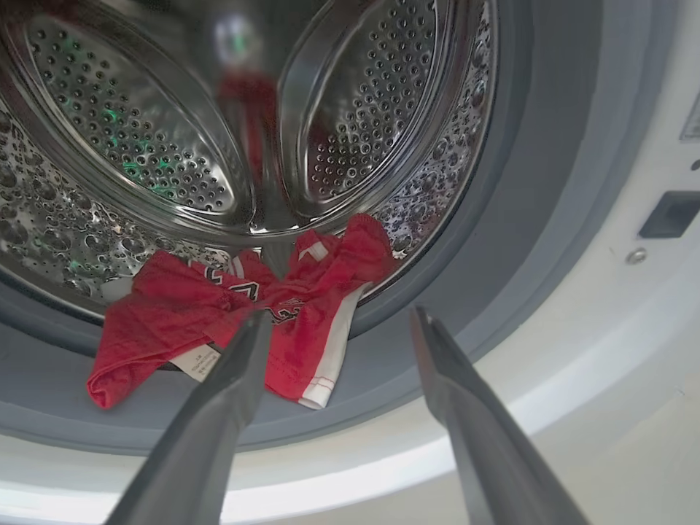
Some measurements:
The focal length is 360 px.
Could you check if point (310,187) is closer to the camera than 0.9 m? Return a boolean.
true
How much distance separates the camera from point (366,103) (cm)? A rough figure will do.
41 cm
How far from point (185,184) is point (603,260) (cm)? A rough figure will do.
44 cm
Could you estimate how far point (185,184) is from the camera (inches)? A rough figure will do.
17 in
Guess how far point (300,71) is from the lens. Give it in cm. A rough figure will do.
38 cm
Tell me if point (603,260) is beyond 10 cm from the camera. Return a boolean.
true
